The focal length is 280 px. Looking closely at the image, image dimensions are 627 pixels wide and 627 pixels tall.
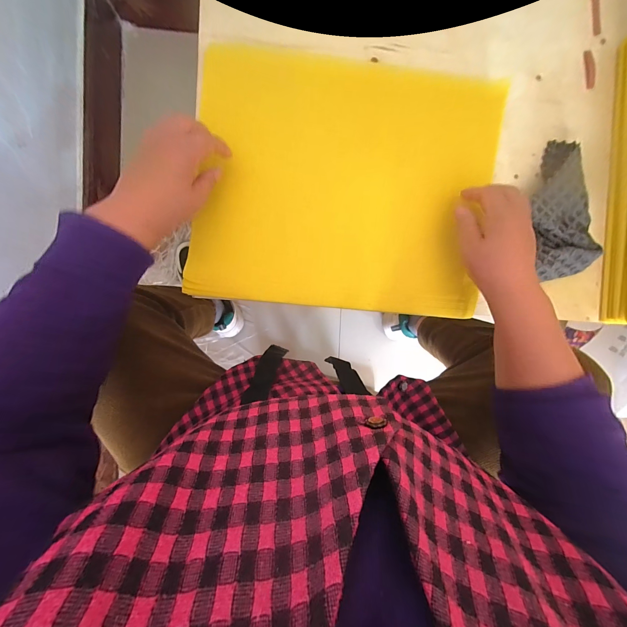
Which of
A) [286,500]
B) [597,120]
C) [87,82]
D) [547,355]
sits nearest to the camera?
[286,500]

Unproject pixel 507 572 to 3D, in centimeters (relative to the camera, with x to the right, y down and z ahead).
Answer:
(10.1, 13.4, 14.6)

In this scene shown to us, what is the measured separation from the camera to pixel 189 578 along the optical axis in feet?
0.40

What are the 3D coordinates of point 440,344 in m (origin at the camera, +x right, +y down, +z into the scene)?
(0.254, 0.062, 0.561)

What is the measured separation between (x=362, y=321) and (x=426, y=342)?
21.9 centimetres

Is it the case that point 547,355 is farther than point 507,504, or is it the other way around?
point 547,355

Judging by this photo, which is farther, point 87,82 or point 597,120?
point 87,82

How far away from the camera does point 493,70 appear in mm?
366

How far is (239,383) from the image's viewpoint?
0.37 m

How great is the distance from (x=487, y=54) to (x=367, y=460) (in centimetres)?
50.9

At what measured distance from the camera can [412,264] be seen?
34.8 centimetres

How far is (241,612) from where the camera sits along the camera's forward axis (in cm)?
11.2

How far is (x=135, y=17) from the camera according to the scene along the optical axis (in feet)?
2.29

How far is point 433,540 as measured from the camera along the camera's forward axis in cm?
15.2

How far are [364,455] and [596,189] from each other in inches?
19.80

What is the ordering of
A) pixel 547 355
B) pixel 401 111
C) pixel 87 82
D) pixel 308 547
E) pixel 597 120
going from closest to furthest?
pixel 308 547 < pixel 547 355 < pixel 401 111 < pixel 597 120 < pixel 87 82

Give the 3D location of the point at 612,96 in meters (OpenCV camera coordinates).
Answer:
(0.402, -0.291, 0.376)

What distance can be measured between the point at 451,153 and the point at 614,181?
0.24 meters

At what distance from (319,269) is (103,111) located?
728 millimetres

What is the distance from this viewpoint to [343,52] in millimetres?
352

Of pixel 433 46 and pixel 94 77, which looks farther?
pixel 94 77

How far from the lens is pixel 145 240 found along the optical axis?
254 millimetres

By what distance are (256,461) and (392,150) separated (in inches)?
14.31
